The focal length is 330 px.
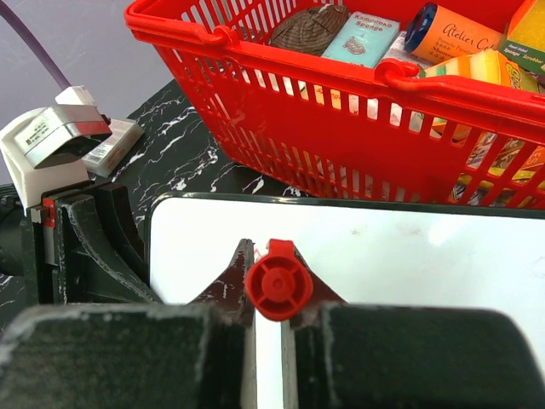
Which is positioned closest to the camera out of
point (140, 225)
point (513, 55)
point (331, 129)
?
point (331, 129)

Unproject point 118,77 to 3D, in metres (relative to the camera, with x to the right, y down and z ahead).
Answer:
(-0.300, -0.248, 0.630)

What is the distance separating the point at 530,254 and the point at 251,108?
0.889 ft

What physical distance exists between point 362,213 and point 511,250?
8.4 centimetres

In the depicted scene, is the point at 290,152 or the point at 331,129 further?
the point at 290,152

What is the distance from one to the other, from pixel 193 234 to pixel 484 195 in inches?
9.03

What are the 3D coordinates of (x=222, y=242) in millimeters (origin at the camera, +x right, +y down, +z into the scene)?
(-37, 24, 233)

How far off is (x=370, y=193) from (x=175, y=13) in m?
0.295

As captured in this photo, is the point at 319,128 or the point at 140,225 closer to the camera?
the point at 319,128

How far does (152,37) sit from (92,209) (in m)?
0.196

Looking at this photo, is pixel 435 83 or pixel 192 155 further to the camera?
pixel 192 155

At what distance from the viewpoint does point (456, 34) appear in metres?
0.373

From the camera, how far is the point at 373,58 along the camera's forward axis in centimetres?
42.4

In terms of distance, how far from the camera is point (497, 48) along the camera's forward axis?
0.362 m

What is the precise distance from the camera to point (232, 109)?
0.376 m

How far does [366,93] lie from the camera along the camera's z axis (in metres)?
0.227

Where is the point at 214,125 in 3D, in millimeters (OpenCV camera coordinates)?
(-83, -110, 446)

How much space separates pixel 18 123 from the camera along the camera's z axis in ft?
0.657

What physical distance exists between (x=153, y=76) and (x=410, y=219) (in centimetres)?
65.0

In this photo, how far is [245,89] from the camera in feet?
1.070

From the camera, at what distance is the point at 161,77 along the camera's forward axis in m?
0.697

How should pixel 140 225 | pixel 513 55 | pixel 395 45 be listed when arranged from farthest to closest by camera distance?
1. pixel 140 225
2. pixel 395 45
3. pixel 513 55

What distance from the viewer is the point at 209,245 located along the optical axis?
237 mm
